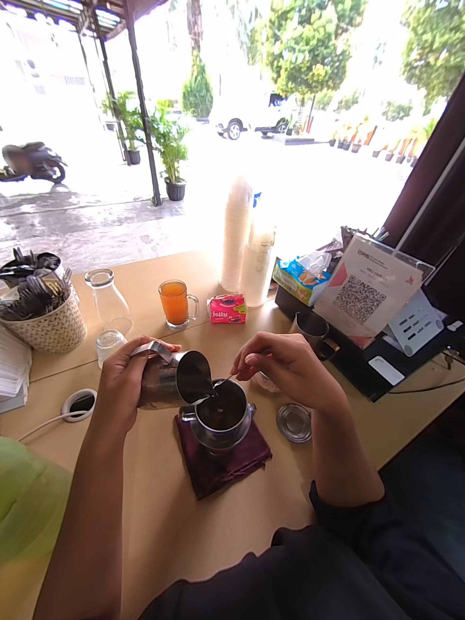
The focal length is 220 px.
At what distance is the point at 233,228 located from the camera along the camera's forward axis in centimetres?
60.4

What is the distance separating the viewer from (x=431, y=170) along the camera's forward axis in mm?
625

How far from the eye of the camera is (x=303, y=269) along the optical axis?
0.573 meters

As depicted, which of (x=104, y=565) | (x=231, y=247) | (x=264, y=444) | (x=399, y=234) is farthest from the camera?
(x=399, y=234)

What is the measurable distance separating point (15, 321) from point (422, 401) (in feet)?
3.113

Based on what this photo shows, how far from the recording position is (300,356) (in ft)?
0.762

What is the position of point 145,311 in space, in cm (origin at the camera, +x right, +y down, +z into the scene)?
(-26.3, 0.5, 66.7)

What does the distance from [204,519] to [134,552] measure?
10.5cm

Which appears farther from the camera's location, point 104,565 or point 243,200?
point 243,200

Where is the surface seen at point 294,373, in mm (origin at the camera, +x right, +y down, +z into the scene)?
(67, 69, 239)

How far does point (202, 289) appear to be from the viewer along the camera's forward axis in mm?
755

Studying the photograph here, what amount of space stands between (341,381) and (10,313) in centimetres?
81.2

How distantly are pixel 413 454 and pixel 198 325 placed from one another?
770mm

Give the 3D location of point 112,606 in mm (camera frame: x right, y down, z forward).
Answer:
(-137, 339, 252)

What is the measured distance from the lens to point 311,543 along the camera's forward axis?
251 millimetres

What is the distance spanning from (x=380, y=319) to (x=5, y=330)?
777mm

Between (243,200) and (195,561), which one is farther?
(243,200)

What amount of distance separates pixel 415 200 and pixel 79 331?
1029 mm

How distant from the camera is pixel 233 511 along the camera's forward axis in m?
0.364

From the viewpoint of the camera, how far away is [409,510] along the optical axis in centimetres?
59.1

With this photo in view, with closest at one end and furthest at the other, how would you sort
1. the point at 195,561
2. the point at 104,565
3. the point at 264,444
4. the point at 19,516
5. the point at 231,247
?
the point at 19,516 < the point at 104,565 < the point at 195,561 < the point at 264,444 < the point at 231,247

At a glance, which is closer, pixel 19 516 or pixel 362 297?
pixel 19 516

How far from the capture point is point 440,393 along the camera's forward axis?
0.556m
